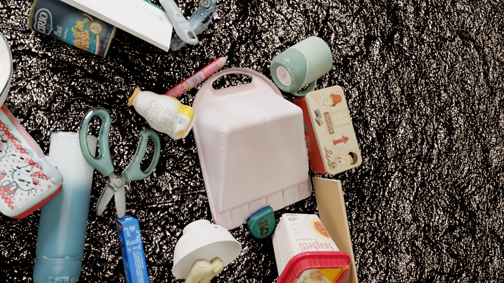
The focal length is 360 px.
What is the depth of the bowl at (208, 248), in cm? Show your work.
Edge pixels: (174, 249), (241, 249)
Real span ≈ 11.3 cm
Span in pixels = 241 − 174 = 67 px
Distance from the camera = focal length × real span / span in pixels = 360 × 11.3 / 67 = 60.7 cm
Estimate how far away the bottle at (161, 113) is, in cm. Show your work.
Edge pixels: (130, 96), (192, 127)
Real span ≈ 11.5 cm
Span in pixels = √((192 − 130)² + (127 − 96)²) = 69 px
Distance from the camera = focal length × real span / span in pixels = 360 × 11.5 / 69 = 60.0 cm
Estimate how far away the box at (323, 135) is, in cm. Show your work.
Edge pixels: (318, 89), (339, 172)
Real span ≈ 17.6 cm
Span in pixels = √((339 − 318)² + (172 − 89)²) = 86 px
Distance from the camera = focal length × real span / span in pixels = 360 × 17.6 / 86 = 73.7 cm
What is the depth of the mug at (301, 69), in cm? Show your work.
Edge pixels: (275, 84), (330, 50)
Real span ≈ 13.2 cm
Span in pixels = √((330 − 275)² + (84 − 50)²) = 65 px
Distance from the camera = focal length × real span / span in pixels = 360 × 13.2 / 65 = 73.1 cm
